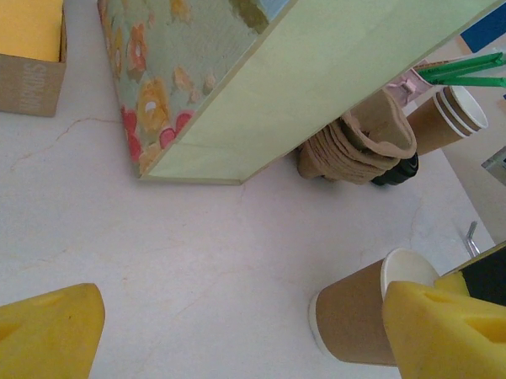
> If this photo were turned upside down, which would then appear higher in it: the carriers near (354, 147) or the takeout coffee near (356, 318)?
the takeout coffee
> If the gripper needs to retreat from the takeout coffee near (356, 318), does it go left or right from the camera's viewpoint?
left
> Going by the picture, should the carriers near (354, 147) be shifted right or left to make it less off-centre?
left
